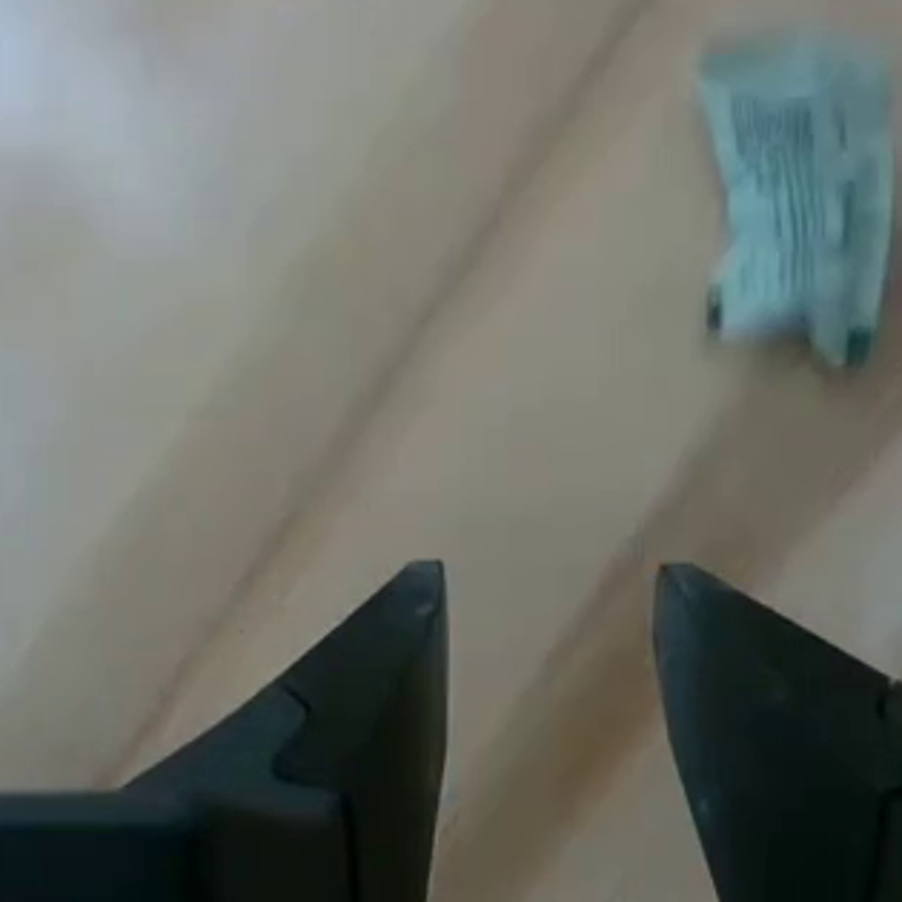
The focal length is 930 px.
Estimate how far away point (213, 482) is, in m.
0.18
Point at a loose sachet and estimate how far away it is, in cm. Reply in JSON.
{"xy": [800, 196], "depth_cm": 15.8}
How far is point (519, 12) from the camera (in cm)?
18.4
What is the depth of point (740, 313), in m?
0.16
